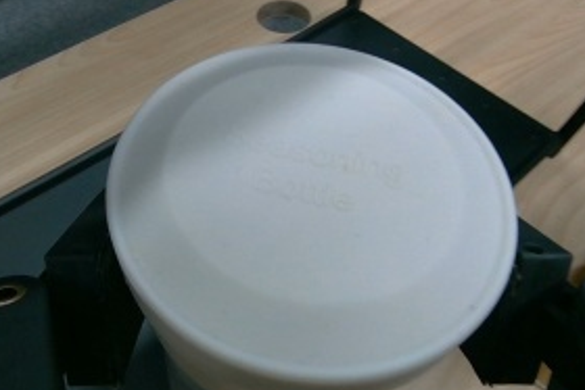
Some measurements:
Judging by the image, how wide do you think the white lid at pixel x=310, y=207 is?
6.2cm.

